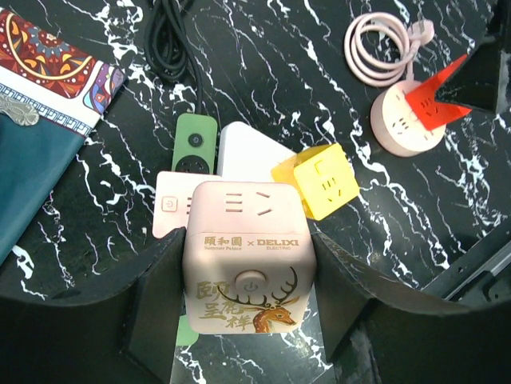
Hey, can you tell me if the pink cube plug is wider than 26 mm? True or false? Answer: True.
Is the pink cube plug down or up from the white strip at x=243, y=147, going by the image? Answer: down
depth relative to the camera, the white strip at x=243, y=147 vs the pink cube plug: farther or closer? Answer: farther
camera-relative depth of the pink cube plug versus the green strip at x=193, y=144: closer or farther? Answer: closer
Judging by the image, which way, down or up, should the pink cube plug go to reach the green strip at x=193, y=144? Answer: up
